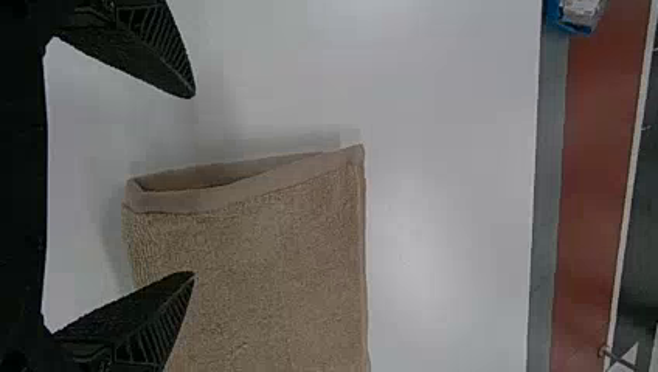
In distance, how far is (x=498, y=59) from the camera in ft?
1.10

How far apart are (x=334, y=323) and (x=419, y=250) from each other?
0.11 meters

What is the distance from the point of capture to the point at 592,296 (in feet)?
8.37

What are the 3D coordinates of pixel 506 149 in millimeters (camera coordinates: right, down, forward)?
(195, -38, 366)

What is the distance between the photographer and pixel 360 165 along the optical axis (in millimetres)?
273

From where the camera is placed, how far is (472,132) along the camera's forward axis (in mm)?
340

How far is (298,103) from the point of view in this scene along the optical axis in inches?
10.06

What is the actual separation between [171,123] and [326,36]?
12.9 centimetres

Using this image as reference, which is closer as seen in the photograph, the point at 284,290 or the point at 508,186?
the point at 284,290

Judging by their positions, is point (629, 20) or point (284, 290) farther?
point (629, 20)

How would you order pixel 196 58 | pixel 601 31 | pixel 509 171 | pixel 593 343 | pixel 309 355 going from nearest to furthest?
1. pixel 196 58
2. pixel 309 355
3. pixel 509 171
4. pixel 601 31
5. pixel 593 343

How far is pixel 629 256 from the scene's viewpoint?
106.84 inches

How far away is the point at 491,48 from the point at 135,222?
0.34 m

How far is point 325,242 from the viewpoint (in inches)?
10.61

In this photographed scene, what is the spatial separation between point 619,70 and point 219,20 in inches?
105.79

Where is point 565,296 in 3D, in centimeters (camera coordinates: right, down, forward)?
(166.9, 79.4, 234.8)

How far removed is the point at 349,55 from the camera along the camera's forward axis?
266mm
